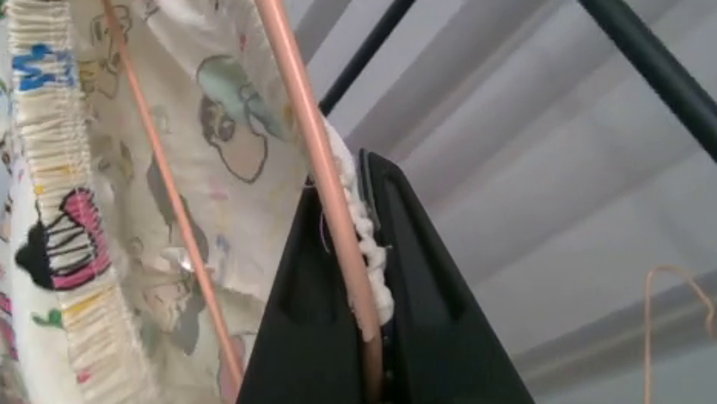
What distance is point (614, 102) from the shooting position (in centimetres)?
81.3

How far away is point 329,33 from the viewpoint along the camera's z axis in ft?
4.123

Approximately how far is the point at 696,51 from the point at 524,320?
1.730ft

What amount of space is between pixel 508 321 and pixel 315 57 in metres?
0.791

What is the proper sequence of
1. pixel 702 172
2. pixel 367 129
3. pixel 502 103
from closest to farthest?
pixel 702 172, pixel 502 103, pixel 367 129

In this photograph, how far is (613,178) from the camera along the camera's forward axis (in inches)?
32.76

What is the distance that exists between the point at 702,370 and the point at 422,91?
0.686 metres

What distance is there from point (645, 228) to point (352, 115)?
0.679 metres

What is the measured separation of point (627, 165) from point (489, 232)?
28.6cm

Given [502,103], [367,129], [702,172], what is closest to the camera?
[702,172]

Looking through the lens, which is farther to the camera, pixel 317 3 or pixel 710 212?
pixel 317 3

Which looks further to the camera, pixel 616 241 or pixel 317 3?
pixel 317 3

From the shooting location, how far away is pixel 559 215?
905mm

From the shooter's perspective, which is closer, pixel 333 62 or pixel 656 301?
pixel 656 301

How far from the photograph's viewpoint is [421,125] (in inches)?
43.71

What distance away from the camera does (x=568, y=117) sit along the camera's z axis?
87.1 cm

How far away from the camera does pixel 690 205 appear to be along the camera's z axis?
0.759m

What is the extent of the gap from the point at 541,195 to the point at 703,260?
257mm

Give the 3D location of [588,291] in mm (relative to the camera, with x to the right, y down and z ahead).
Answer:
(386, 149, 880)

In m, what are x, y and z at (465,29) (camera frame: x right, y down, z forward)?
(0.210, -0.341, 0.988)

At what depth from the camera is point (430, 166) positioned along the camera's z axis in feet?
3.627

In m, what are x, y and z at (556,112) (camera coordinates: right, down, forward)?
(0.341, -0.156, 0.886)

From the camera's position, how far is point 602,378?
0.874m
